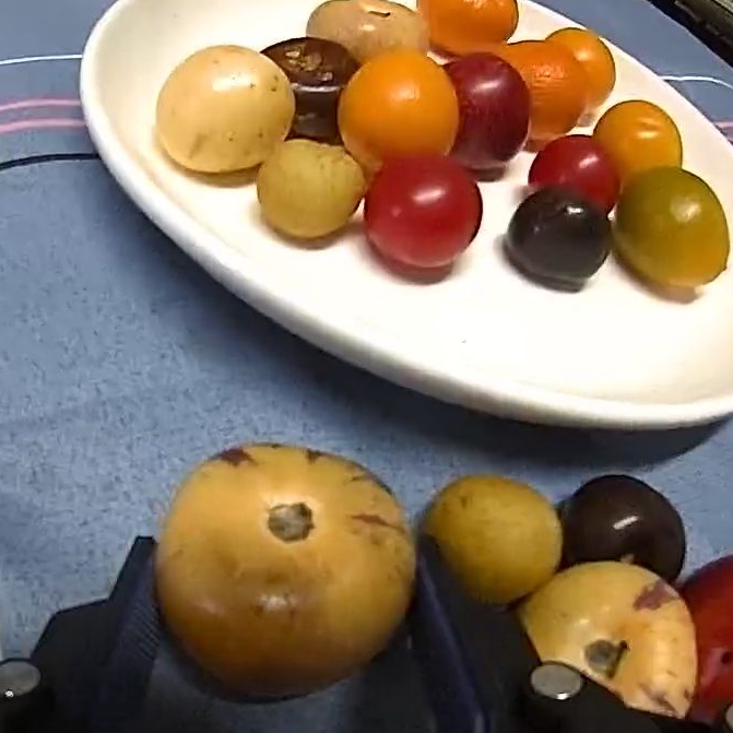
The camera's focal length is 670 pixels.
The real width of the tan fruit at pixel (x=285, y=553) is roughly 0.043 m.
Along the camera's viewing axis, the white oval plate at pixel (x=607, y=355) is 0.177 m out.
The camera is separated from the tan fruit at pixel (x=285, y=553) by 0.102 m.
